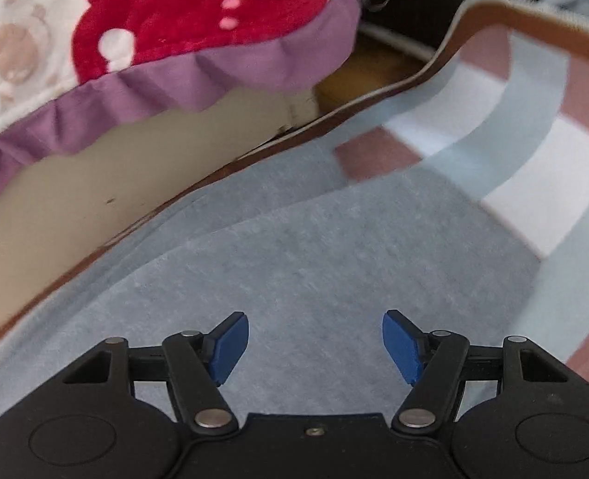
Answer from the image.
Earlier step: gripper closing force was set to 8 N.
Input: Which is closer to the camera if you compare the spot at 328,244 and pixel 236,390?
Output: pixel 236,390
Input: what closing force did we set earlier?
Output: 8 N
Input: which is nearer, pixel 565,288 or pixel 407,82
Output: pixel 565,288
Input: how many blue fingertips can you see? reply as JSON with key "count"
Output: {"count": 2}
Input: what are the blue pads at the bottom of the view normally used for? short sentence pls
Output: They are the gripper's fingertips, used for gripping and holding objects.
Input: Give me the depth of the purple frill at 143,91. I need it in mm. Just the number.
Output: 225
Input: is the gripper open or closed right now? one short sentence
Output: The gripper is open, with a clear gap between its two fingers.
